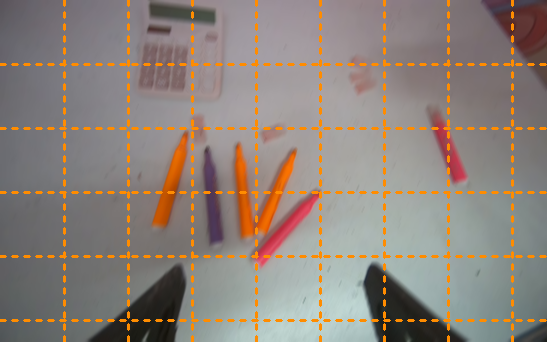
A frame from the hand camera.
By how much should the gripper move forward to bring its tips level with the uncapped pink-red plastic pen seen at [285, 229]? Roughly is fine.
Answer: The uncapped pink-red plastic pen seen at [285, 229]: 5 in.
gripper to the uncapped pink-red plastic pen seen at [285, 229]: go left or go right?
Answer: Looks like right.
